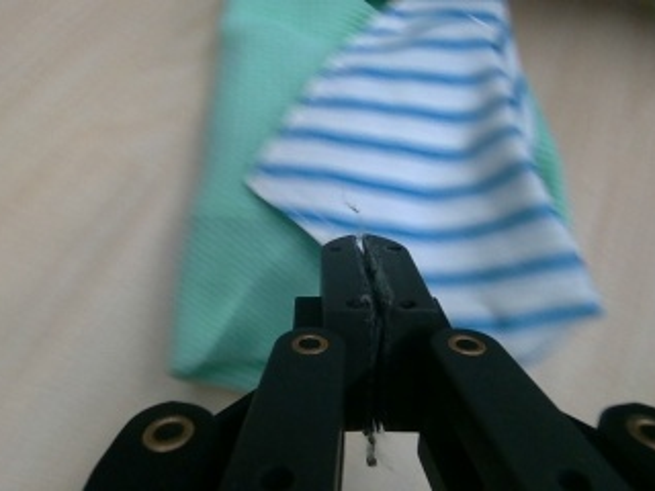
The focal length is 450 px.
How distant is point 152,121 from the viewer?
0.539ft

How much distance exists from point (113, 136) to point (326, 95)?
80 millimetres

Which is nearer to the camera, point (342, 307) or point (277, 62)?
point (342, 307)

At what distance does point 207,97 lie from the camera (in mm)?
172

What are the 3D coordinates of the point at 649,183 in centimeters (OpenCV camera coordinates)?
(13.5, -2.6, 18.7)

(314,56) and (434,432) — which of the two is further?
(314,56)

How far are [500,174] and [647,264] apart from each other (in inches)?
2.75

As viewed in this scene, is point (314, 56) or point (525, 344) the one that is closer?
point (525, 344)

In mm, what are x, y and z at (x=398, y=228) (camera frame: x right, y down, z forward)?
(24, -6, 155)

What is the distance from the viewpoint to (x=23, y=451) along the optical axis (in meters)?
0.12

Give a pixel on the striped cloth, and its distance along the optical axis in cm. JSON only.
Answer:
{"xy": [420, 154], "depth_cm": 16.9}

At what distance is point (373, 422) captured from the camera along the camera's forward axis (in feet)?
0.27

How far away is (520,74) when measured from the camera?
197 mm

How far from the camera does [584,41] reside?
21.6cm

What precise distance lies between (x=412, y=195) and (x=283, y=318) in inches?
2.62

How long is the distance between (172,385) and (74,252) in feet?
0.18

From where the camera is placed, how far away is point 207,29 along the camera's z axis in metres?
0.19

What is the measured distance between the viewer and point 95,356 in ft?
0.43
